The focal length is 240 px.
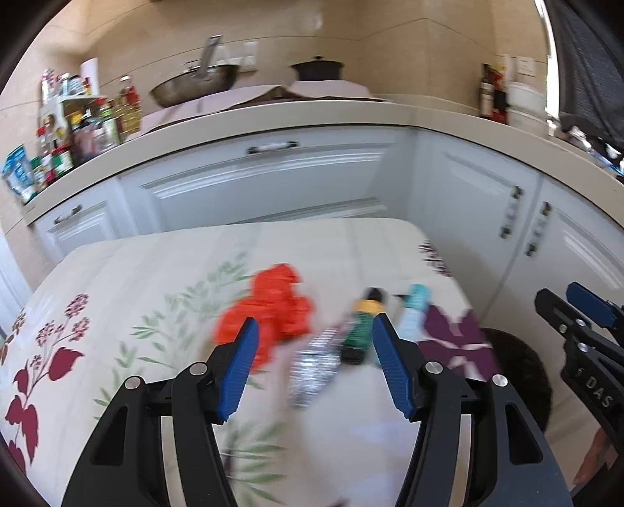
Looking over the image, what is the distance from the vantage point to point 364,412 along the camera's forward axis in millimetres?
135

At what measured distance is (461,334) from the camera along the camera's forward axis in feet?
0.576

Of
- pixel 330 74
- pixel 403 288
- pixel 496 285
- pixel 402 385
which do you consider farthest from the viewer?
pixel 330 74

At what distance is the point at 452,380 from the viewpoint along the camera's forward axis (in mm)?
65

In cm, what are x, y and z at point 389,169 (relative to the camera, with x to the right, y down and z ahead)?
(21.2, -26.5, 63.2)

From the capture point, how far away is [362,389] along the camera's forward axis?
150 millimetres

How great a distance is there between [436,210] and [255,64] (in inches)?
36.02

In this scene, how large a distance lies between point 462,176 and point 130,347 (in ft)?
2.263

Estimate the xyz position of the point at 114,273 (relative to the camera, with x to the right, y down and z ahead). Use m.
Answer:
(-0.310, 0.019, 0.271)

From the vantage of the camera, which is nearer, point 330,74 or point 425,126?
point 425,126

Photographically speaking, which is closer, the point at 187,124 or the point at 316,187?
the point at 187,124

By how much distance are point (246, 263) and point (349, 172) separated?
439 mm

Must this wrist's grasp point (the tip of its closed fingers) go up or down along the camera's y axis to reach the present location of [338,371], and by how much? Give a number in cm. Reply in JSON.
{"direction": "down", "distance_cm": 4.6}

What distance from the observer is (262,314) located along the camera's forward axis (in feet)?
0.539

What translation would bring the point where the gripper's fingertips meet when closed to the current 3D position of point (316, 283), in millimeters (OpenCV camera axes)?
(1, -13, 112)

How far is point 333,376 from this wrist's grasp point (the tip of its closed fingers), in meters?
0.059

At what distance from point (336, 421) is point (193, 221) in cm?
55.6

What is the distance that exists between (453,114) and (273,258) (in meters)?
0.514

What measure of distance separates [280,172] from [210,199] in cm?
18.2

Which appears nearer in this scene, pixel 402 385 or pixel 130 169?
pixel 402 385

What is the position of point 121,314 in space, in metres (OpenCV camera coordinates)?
(-0.228, 0.062, 0.207)

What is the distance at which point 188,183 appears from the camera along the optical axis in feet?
1.587

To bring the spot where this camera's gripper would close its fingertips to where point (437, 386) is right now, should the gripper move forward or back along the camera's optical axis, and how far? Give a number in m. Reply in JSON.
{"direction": "back", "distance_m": 0.067}

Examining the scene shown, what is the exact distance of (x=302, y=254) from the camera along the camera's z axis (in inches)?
11.14

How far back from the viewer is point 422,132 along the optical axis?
1.825 ft

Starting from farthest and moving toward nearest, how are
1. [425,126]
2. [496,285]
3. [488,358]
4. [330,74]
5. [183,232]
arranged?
[330,74] → [425,126] → [496,285] → [183,232] → [488,358]

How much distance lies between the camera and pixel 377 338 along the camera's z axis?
0.109 metres
